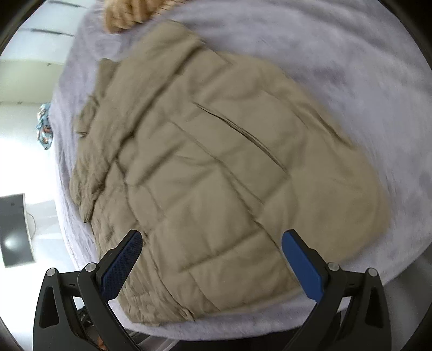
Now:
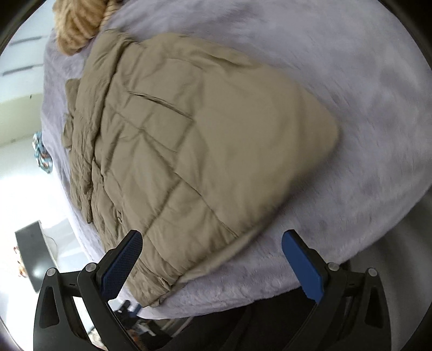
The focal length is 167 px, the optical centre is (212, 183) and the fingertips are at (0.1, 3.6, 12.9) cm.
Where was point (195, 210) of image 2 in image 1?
[267, 260]
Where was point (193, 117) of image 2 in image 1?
[288, 172]
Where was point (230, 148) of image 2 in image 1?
[322, 215]
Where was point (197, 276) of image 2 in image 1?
[235, 313]
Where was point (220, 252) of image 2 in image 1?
[277, 296]
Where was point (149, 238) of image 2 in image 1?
[192, 274]
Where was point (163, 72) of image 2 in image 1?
[257, 105]
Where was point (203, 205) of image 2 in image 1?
[278, 256]
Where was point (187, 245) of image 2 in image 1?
[248, 290]
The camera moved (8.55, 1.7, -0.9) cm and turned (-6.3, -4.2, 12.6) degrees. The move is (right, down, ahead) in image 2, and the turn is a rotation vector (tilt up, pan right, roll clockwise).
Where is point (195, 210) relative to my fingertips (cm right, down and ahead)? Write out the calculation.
Same point in image 1: (267, 260)
Lens distortion: too large to triangulate
Estimated depth ≈ 14.1 cm
Right of the camera = (x - centre x) × depth / focal length = (195 - 212) × 14.1 / 167 = -1.4 cm
Down from the camera = (y - centre y) × depth / focal length = (210 - 183) × 14.1 / 167 = 2.3 cm
From the fingertips = (right, down, depth) - fingertips = (-1.4, 2.3, 14.1) - (0.1, 3.6, 12.9) = (-1.5, -1.3, 1.2) cm
Between the fingers? maybe
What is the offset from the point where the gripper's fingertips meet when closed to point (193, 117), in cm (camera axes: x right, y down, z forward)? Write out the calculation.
Same point in image 1: (288, 172)
Lens distortion: too large to triangulate
Estimated depth ≈ 12.4 cm
Right of the camera ≈ -1.5 cm
Down from the camera ≈ -5.2 cm
From the fingertips = (right, down, depth) - fingertips = (-1.5, -5.2, 12.4) - (0.1, 3.6, 12.9) = (-1.6, -8.8, -0.5) cm
Between the fingers? no
